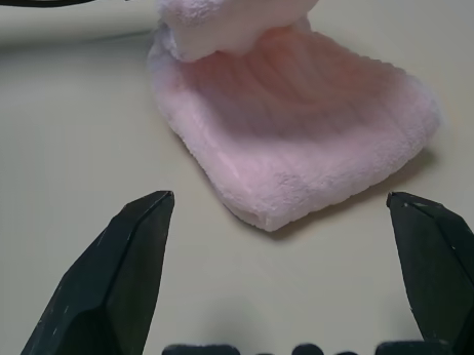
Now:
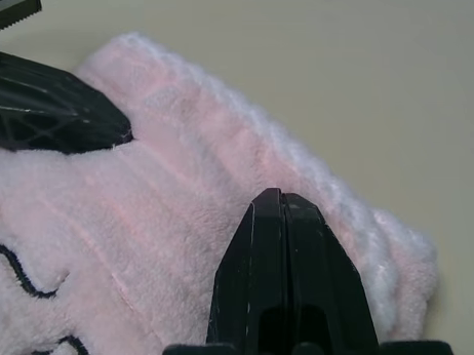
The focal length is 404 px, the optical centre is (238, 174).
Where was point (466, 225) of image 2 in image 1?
[472, 150]
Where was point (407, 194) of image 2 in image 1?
[442, 127]
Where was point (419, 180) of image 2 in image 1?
[453, 123]
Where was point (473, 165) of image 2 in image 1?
out of view
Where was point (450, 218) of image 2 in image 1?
[464, 144]
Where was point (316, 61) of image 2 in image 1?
[413, 48]
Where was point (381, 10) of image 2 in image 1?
out of view
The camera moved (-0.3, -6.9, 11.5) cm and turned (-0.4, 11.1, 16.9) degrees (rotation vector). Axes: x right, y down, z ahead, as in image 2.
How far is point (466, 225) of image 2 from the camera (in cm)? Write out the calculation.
In image 1: (472, 150)
Lens distortion: small
With the camera's turn undone = (472, 150) rotated by (0.4, -11.1, -16.9) degrees = (363, 99)
Disparity in y = 99 - 225 = -126 px
Pixels from centre = 99 - 174 = -75 px
Depth = (focal length × move down - pixels from centre × move ahead) / disparity = (404 × (-6.9) - (-75) × 11.5) / (-126) = (-2787.6 - (-862.5)) / (-126) = -1925.1 / (-126) = 15.3 cm
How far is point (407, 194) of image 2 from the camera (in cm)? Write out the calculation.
In image 1: (442, 127)
Lens distortion: small
With the camera's turn undone = (442, 127) rotated by (0.4, -11.1, -16.9) degrees = (332, 85)
Disparity in y = 85 - 194 = -109 px
Pixels from centre = 85 - 174 = -89 px
Depth = (focal length × move down - pixels from centre × move ahead) / disparity = (404 × (-6.9) - (-89) × 11.5) / (-109) = (-2787.6 - (-1023.5)) / (-109) = -1764.1 / (-109) = 16.2 cm
